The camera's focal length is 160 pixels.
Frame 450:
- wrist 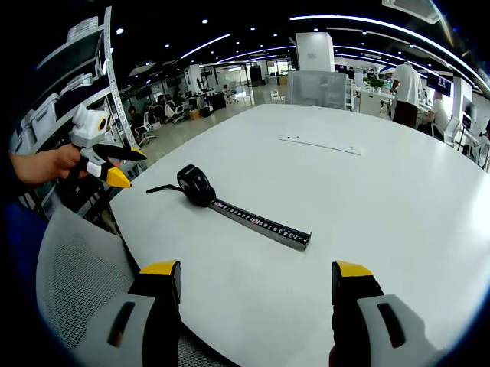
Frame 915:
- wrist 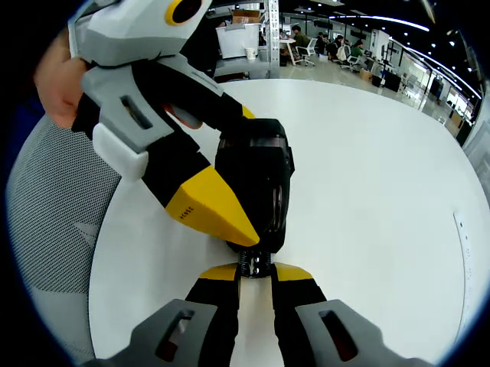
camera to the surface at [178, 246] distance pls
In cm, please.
13.7
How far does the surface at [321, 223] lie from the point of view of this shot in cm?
14.1
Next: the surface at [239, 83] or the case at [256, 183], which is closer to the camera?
case at [256, 183]
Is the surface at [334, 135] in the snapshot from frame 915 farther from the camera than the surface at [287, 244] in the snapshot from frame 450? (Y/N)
N
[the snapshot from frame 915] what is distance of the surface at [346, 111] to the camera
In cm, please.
26.3
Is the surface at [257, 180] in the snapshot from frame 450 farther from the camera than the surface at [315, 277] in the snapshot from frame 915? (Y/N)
Y
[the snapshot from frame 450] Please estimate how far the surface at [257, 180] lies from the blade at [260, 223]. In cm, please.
14.6
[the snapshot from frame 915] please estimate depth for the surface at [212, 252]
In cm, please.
13.3
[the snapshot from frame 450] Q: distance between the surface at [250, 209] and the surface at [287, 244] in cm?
11.4
